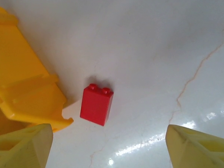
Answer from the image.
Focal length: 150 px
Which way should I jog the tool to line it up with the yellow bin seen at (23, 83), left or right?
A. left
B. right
A
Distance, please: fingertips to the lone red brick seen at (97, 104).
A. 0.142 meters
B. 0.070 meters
B
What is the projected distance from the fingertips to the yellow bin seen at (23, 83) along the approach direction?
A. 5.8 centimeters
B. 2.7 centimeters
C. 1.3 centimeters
A
